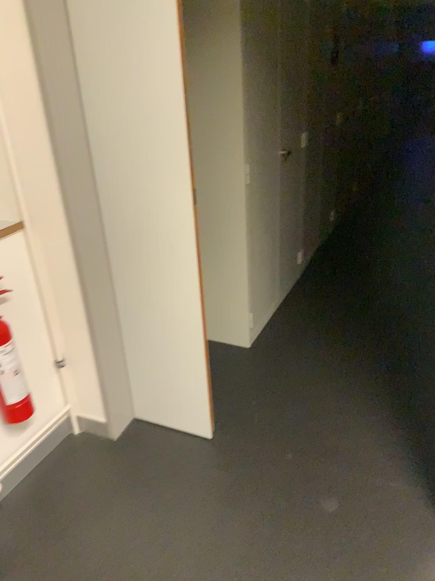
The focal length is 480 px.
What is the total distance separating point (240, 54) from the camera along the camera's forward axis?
207 centimetres

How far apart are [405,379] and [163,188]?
4.98 feet

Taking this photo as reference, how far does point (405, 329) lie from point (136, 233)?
174 centimetres

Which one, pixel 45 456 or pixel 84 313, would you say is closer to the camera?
pixel 84 313

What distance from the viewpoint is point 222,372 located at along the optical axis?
2.47m

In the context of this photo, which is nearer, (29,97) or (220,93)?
(29,97)

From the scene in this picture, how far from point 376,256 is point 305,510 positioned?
2.45m

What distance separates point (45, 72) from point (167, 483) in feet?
4.91

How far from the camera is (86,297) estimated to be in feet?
5.94

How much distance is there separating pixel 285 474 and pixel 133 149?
132 cm

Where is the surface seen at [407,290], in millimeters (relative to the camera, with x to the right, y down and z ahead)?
(1257, 42, 3170)

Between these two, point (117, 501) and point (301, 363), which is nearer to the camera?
point (117, 501)

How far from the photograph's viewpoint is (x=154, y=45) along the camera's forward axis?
1434mm

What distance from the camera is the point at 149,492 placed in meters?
1.81

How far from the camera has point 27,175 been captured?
167cm

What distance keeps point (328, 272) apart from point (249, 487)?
2041mm

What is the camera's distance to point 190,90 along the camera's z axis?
2203mm

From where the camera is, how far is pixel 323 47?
3.38 m

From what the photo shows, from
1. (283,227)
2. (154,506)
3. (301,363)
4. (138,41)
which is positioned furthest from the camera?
(283,227)

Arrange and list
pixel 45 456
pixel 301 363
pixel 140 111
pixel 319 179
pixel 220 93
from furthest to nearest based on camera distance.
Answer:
pixel 319 179, pixel 301 363, pixel 220 93, pixel 45 456, pixel 140 111

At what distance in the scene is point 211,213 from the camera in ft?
7.96

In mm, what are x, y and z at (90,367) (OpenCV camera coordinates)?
(-514, 340, 1968)

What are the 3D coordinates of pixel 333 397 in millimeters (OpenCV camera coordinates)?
(543, 526, 2248)
